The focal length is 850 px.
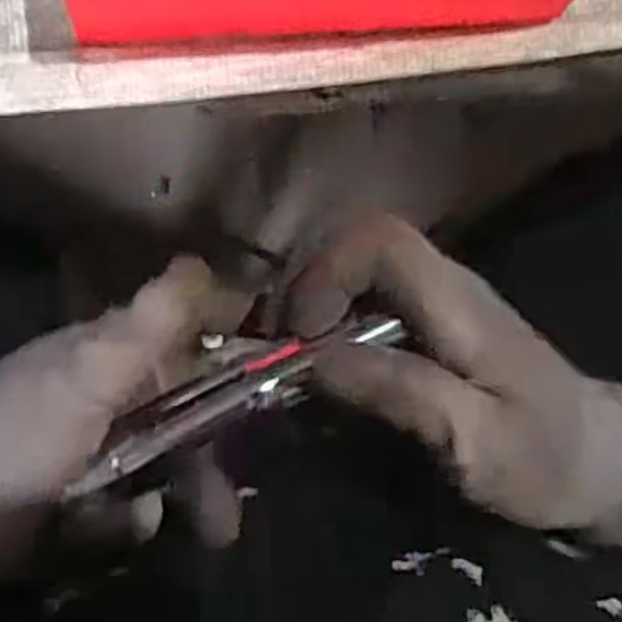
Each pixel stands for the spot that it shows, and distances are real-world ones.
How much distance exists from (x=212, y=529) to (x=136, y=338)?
0.070 m

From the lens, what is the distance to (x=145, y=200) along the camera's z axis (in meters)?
0.862

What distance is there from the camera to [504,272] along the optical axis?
53.9 cm

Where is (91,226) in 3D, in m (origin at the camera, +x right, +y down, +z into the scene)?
(-0.224, -0.087, 0.835)

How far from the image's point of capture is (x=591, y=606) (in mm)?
259

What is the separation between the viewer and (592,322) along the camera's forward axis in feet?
1.711

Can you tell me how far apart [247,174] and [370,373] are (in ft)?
2.049

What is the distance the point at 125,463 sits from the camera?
298mm

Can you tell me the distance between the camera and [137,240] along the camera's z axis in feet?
2.867

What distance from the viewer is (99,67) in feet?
0.986

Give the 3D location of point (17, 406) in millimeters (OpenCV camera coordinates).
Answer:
(-96, 31, 273)

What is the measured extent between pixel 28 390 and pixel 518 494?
16.2 centimetres

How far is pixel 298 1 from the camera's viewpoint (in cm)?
30.4

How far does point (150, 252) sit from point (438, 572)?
66.6cm

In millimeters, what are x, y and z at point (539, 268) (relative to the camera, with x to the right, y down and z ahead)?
(136, -28, 531)

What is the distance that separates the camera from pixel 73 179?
806 mm
